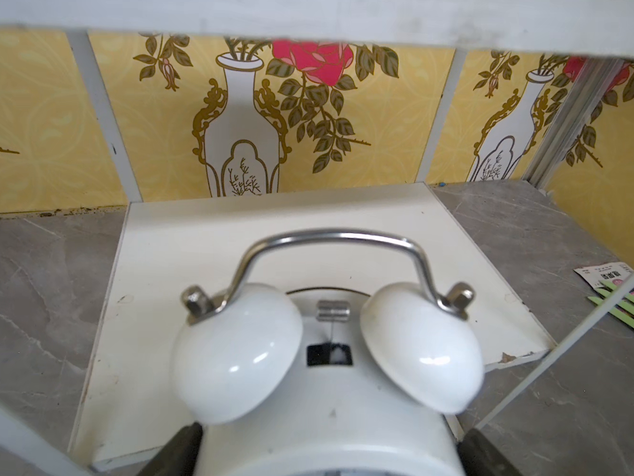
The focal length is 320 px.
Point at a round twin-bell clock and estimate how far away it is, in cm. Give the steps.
Location: (319, 379)
Opposite edges: (178, 394), (475, 394)
Apparent size = 475 − 178 = 297 px
True size ≈ 6.9 cm
Distance from the camera = focal length × true size ÷ apparent size = 320 × 6.9 ÷ 297 = 7.4 cm
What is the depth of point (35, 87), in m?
0.419
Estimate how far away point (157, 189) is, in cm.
55.2
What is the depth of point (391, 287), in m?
0.087
